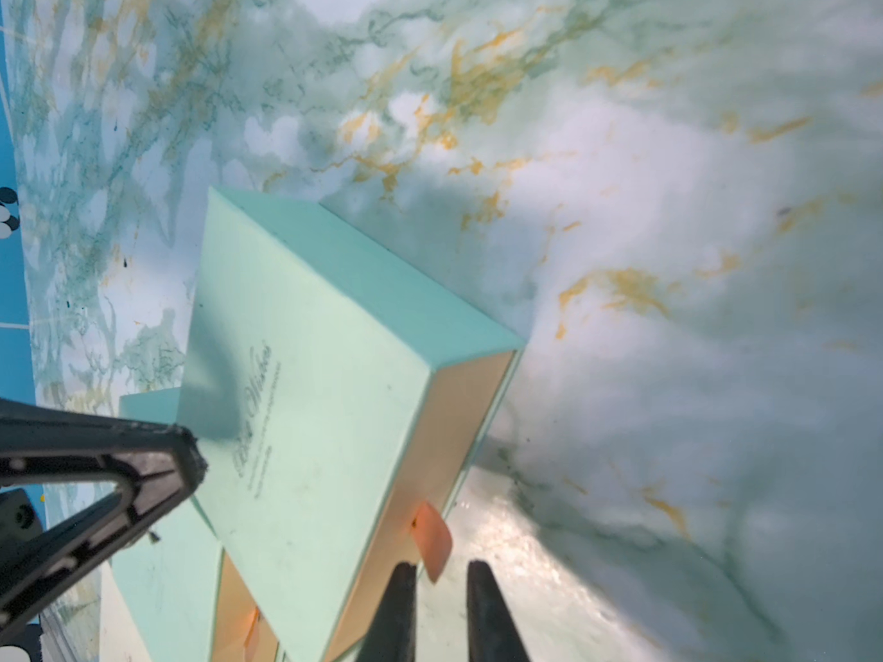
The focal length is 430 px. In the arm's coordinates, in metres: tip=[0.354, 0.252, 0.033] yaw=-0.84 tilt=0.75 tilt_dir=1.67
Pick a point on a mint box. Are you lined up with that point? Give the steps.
Mint box: at (347, 374)
Spot straight below the gripper: (481, 547)
Gap right in the image ≈ -0.011 m
Gap up in the image ≈ 0.045 m
Image right, in the arm's axes = (cos(yaw), sin(yaw)) = (cos(-0.84), sin(-0.84)) = (0.667, -0.745)
Image up, in the arm's axes = (-sin(yaw), cos(yaw)) = (0.745, 0.667)
Move = gap right × image right + gap up × image up = -0.011 × (0.667, -0.745) + 0.045 × (0.745, 0.667) = (0.026, 0.038) m
Goal = tip + move = (0.354, 0.252) + (0.026, 0.038) = (0.380, 0.290) m
Length of the move = √(0.026² + 0.038²) = 0.046 m
Lined up (within 0.02 m)? 0.046 ≥ 0.02, so no
